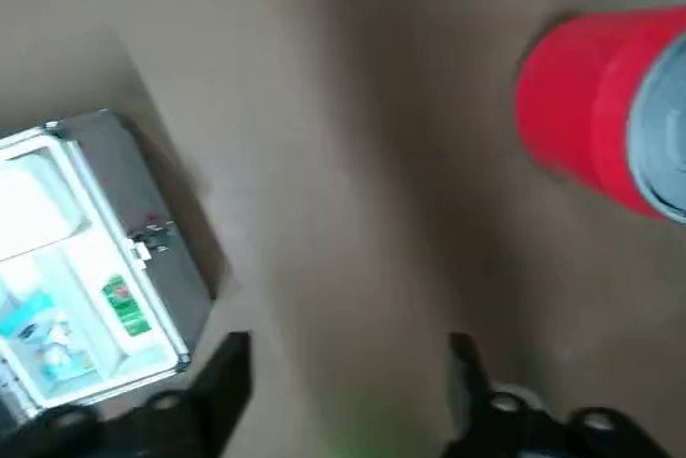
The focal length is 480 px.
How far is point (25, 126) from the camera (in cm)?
49.2
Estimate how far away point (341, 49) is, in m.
0.507
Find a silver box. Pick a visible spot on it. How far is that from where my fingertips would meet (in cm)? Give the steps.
Where the fingertips would meet: at (352, 351), depth: about 15.6 cm
Silver box: at (71, 263), depth: about 44.3 cm
Forward = object depth - fingertip depth = 44.3 - 15.6 = 28.7 cm
Right of the fingertips: about -27.5 cm
Down from the fingertips: about 1.3 cm
Distance = sqrt(forward^2 + right^2 + down^2) = sqrt(28.7^2 + (-27.5)^2 + 1.3^2) = 39.8 cm
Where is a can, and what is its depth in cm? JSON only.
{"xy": [599, 125], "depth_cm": 37.9}
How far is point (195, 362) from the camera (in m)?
0.591
